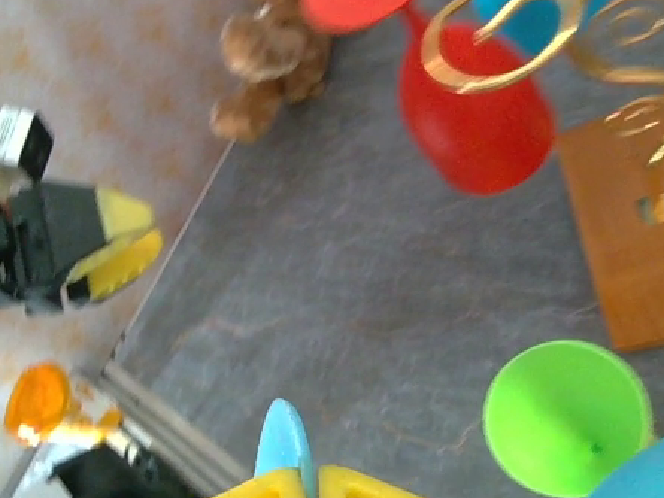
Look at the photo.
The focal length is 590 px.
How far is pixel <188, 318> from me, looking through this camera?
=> 74.3 cm
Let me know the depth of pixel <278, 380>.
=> 62.6 cm
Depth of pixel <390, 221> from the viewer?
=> 63.5 cm
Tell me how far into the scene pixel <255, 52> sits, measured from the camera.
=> 64.0 cm
